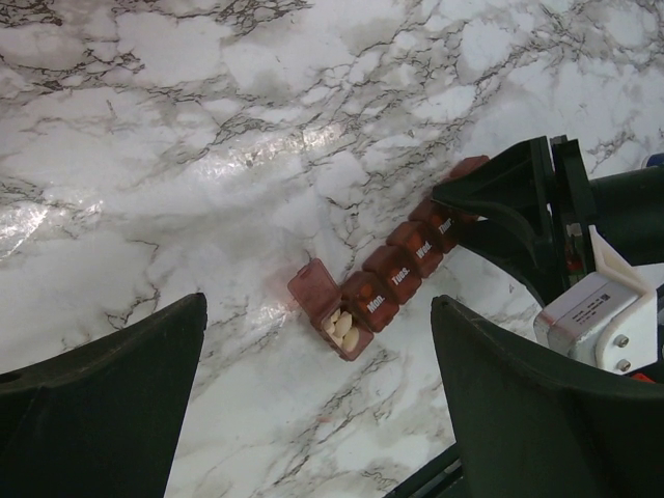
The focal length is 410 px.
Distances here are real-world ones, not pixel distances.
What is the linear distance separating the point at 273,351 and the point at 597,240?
0.672 feet

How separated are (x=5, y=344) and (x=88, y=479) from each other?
0.582 ft

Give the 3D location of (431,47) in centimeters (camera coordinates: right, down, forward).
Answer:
(7.9, -17.0, 33.2)

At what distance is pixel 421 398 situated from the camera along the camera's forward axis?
0.35 meters

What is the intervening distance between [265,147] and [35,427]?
0.23 m

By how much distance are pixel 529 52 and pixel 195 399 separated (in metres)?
0.42

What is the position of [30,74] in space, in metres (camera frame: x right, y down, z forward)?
(-0.157, -0.093, 0.207)

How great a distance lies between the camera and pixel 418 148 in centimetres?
33.1

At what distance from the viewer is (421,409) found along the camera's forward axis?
34.7 cm

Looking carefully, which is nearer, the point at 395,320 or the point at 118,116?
the point at 118,116

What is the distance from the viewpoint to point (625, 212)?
0.22 m

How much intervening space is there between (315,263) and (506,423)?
189mm

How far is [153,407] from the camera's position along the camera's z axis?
10.6cm

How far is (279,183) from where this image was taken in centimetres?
27.5

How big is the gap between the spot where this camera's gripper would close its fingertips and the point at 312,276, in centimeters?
11.4

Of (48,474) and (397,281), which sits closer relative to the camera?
(48,474)

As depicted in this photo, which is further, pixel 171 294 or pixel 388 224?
pixel 388 224

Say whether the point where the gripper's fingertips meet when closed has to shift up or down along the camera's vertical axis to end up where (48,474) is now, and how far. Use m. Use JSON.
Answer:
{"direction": "down", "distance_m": 0.019}

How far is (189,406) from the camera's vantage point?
0.25 meters

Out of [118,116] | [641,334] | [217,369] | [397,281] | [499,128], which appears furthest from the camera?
[499,128]

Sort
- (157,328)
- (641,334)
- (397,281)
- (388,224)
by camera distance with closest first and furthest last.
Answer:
(157,328) < (641,334) < (397,281) < (388,224)

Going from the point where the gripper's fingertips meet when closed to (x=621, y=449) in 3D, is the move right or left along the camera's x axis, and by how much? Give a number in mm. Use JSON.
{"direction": "right", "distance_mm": 45}

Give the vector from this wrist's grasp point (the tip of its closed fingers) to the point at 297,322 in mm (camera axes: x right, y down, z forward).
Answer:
(-20, 29, 137)

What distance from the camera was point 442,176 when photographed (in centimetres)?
34.5

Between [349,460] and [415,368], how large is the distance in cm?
8.9

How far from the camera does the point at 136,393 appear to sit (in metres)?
0.10

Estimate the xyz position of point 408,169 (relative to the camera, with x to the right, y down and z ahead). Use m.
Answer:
(0.059, -0.068, 0.327)
